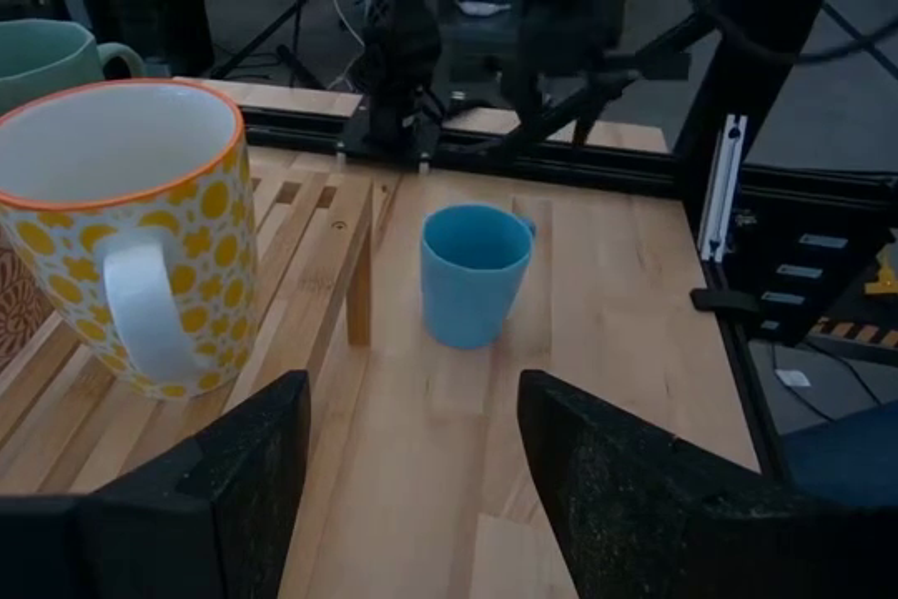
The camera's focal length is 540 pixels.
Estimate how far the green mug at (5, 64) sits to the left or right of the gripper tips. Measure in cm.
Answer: Maybe 20.5 centimetres left.
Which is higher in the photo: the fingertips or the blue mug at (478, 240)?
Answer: The blue mug at (478, 240) is higher in the photo.
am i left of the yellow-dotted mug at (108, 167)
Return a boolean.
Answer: false
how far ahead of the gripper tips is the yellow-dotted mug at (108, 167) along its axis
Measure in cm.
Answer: 11.1 centimetres from the fingertips.
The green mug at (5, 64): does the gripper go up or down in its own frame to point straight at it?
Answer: Move the gripper up.
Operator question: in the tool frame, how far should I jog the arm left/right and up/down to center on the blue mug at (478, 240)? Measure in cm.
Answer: It's 8.0 centimetres right and 5.3 centimetres down in the gripper's frame.
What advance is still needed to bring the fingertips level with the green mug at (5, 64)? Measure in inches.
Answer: Still 8.3 inches.
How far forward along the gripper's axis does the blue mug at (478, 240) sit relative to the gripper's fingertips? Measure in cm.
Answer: The blue mug at (478, 240) is 36.5 centimetres ahead.
